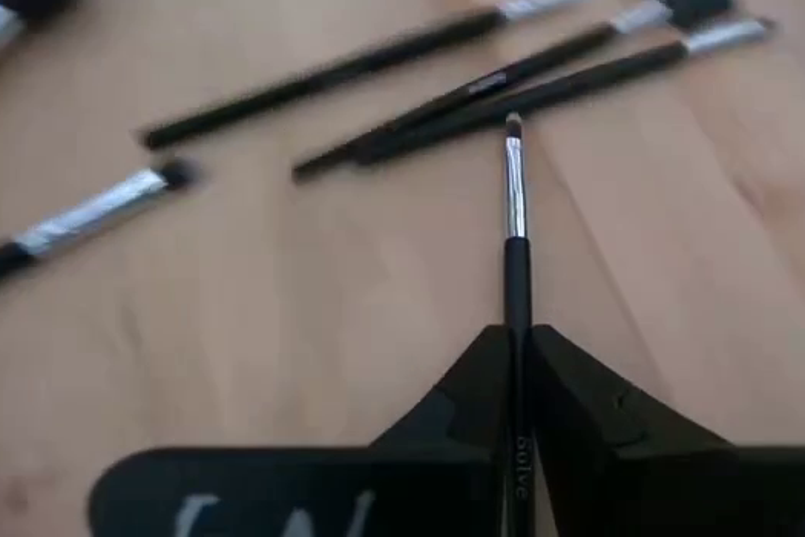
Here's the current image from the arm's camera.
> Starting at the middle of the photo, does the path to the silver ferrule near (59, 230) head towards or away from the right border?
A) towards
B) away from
B
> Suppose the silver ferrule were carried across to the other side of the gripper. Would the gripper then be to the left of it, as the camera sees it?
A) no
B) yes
B
